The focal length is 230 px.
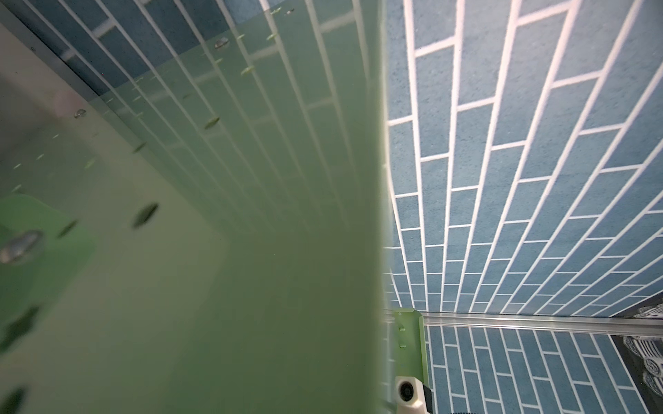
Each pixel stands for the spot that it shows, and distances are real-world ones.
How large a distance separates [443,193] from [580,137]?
0.491ft

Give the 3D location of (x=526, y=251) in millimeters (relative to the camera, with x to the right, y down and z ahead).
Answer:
(389, 45, 442)

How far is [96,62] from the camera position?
0.286 metres

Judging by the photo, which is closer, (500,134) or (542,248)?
(500,134)

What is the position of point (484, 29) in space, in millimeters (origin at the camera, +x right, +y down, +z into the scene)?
(143, -163, 205)

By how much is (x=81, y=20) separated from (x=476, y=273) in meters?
0.748

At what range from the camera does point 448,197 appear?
366 millimetres

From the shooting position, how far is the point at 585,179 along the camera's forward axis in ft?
0.996

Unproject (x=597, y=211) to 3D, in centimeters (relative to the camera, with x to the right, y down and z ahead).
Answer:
(40.4, -2.1, 34.0)

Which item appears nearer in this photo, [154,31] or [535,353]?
[154,31]

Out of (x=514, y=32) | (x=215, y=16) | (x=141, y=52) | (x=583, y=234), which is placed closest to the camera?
(x=514, y=32)

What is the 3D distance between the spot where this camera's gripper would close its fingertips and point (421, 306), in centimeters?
77.5

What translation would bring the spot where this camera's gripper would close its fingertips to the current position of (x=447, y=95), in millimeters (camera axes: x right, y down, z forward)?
(137, -184, 157)

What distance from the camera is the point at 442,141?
0.294 metres

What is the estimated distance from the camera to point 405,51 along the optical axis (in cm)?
22.6

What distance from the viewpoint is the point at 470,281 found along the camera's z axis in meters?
0.574

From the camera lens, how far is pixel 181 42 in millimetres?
253

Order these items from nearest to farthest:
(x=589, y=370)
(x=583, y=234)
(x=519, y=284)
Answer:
(x=583, y=234), (x=519, y=284), (x=589, y=370)

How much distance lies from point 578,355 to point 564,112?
2.389 ft

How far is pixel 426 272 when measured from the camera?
570mm

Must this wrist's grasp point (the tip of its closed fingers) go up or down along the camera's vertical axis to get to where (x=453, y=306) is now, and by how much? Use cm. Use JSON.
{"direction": "down", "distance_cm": 18.0}

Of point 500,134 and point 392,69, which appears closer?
point 392,69

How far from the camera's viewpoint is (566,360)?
630 millimetres

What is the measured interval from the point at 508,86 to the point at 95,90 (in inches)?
19.91

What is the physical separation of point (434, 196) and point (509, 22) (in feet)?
0.683

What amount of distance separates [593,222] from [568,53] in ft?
0.927

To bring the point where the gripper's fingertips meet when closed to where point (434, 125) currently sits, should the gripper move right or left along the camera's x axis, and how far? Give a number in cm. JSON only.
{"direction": "right", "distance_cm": 13.6}
